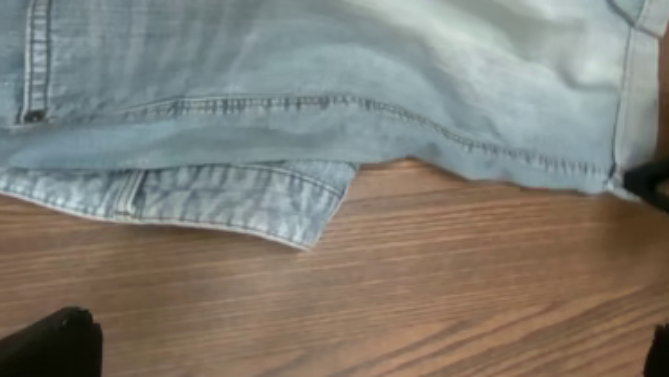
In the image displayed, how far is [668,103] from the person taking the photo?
450mm

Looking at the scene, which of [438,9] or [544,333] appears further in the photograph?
[544,333]

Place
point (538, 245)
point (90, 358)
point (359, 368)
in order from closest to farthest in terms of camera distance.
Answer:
point (90, 358) → point (359, 368) → point (538, 245)

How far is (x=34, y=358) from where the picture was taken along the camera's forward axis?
0.084m

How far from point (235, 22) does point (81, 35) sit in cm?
7.7

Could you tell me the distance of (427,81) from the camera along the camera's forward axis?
373mm

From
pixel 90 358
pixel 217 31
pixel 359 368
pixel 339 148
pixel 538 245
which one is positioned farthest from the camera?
pixel 538 245

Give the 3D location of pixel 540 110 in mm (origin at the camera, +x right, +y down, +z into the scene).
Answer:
(148, -56, 405)

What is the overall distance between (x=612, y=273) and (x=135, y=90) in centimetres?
35.6

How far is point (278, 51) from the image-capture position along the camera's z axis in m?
0.333

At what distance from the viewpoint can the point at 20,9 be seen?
0.944 feet

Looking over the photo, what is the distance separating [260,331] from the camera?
38.0cm

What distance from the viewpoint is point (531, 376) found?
1.357ft

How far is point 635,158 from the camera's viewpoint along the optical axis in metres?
0.434

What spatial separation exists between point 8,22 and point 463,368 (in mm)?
340

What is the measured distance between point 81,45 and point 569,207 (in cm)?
34.1

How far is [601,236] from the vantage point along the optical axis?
16.98 inches

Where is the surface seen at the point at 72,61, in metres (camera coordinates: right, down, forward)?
(-0.128, -0.063, 0.291)

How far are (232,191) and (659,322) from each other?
338mm

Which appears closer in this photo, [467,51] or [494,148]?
[467,51]

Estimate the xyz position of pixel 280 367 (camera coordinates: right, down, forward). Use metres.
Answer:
(-0.033, 0.112, 0.381)

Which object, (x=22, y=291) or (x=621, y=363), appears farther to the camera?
(x=621, y=363)

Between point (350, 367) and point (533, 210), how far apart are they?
0.560 ft
